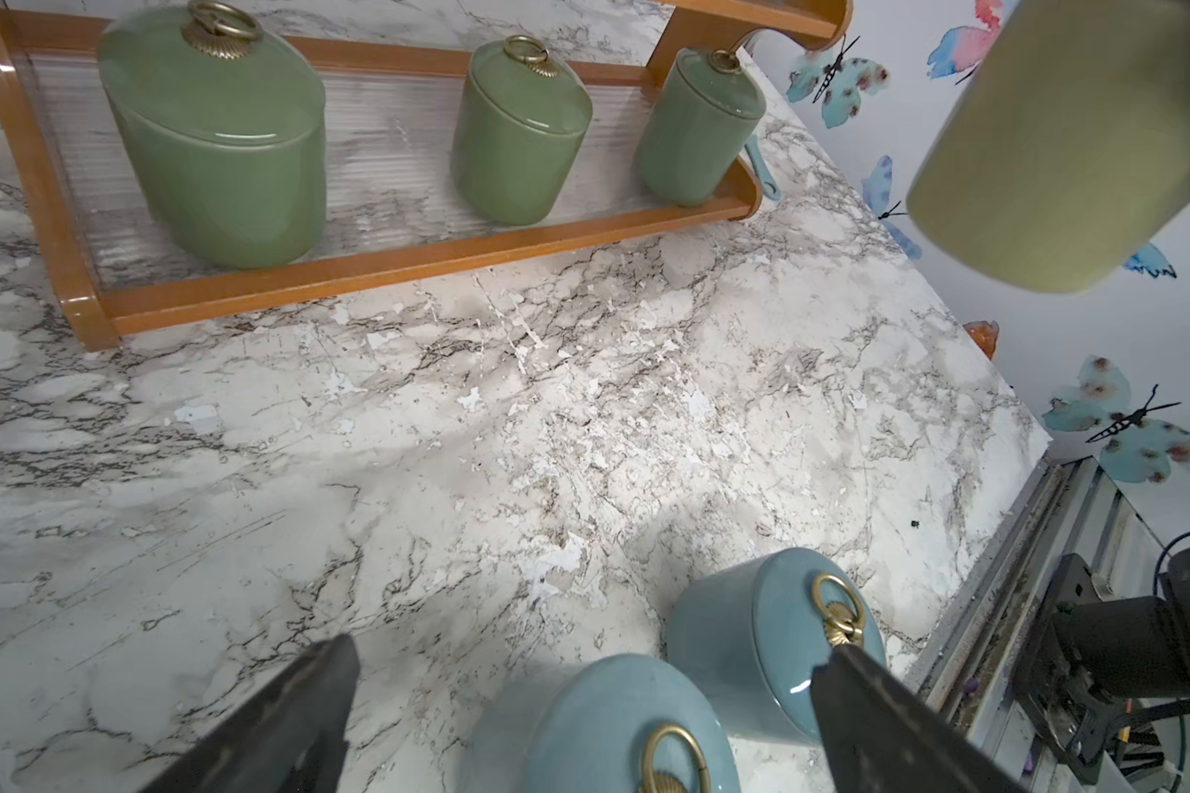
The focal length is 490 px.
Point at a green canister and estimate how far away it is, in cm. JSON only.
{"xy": [712, 106], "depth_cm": 35.4}
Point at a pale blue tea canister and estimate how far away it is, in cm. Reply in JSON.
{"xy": [610, 728], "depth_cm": 14.7}
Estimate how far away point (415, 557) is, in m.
0.230
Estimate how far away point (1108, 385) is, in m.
0.567
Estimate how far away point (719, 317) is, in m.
0.409
